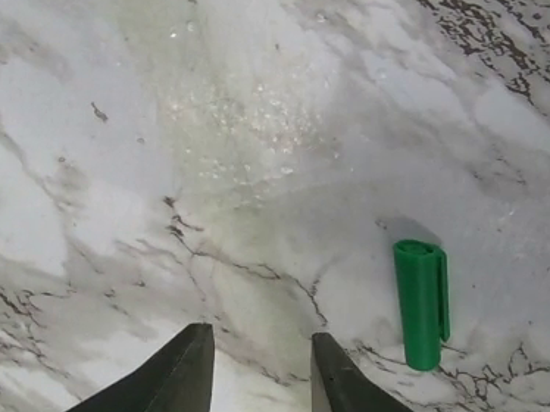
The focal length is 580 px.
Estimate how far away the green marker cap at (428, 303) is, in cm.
17.3
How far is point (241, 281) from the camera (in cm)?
19.0
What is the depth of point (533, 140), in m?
0.148
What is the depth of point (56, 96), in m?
0.174
